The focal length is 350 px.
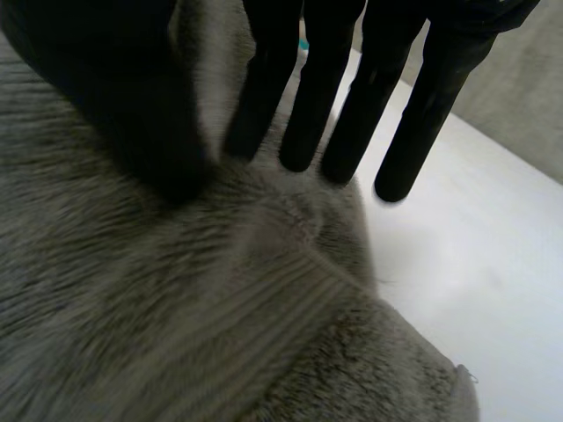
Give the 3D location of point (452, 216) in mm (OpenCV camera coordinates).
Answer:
(133, 6, 263)

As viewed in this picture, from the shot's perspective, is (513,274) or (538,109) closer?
(513,274)

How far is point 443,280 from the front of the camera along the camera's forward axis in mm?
200

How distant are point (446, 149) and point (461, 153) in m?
0.02

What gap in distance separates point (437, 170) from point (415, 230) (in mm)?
122

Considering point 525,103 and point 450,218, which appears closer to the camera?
point 450,218

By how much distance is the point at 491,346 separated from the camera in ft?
0.56

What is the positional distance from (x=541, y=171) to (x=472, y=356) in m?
0.43

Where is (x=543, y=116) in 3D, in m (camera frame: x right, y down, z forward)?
(0.360, -0.125, 0.466)

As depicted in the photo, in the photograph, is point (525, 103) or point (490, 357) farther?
point (525, 103)

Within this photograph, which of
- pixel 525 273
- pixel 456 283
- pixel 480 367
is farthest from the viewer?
pixel 525 273

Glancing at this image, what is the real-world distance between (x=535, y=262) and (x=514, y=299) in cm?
6.8

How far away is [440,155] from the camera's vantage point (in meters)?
0.36

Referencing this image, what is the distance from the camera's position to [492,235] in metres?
0.26

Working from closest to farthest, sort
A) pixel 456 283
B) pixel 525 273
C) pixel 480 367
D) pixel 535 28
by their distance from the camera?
pixel 480 367 < pixel 456 283 < pixel 525 273 < pixel 535 28

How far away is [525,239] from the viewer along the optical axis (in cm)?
28.1

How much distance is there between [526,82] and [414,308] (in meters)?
0.46

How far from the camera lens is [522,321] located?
0.20 m

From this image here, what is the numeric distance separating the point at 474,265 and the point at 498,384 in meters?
0.09

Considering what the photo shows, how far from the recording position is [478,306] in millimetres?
192

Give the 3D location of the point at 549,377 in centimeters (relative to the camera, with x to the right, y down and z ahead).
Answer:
(13.4, 8.4, 17.0)

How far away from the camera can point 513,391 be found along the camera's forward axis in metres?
0.15

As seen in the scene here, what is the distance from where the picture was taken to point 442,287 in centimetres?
19.4
